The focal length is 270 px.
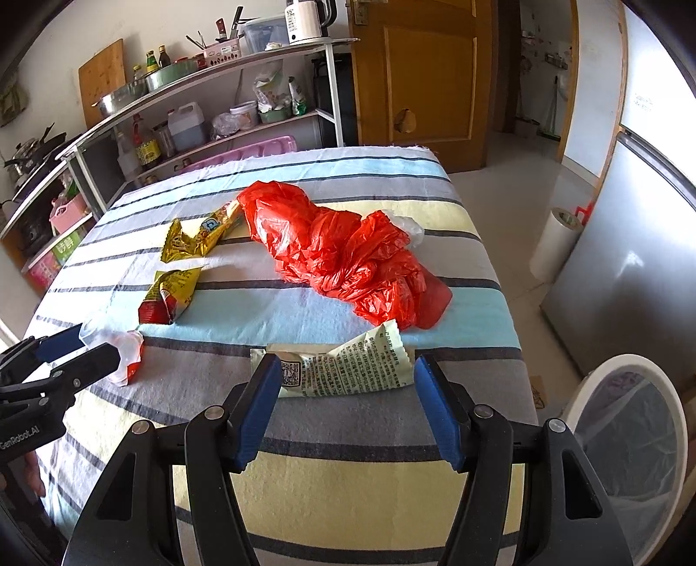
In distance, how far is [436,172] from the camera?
269 millimetres

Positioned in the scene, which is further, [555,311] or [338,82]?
[338,82]

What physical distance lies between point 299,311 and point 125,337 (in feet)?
0.48

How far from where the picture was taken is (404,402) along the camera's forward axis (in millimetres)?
119

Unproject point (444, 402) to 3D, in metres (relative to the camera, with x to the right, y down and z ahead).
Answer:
(0.032, 0.036, 0.077)

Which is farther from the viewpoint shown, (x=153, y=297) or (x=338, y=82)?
(x=338, y=82)

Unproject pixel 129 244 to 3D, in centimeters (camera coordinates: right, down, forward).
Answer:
(-26.8, -6.0, 24.7)

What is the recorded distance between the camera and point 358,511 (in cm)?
8.7

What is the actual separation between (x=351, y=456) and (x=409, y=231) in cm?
13.8

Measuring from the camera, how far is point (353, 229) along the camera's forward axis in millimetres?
127

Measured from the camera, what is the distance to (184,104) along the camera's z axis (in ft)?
2.78

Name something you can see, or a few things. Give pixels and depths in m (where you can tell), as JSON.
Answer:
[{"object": "white trash bin", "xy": [627, 436]}, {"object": "pale green printed packet", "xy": [348, 368], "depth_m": 0.122}]

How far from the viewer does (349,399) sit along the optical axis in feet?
0.40

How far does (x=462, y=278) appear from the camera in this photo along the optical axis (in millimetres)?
165

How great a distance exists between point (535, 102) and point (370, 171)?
130.54 inches

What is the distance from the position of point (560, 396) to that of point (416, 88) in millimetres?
1281

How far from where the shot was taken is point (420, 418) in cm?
11.3

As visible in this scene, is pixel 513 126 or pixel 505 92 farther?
pixel 513 126
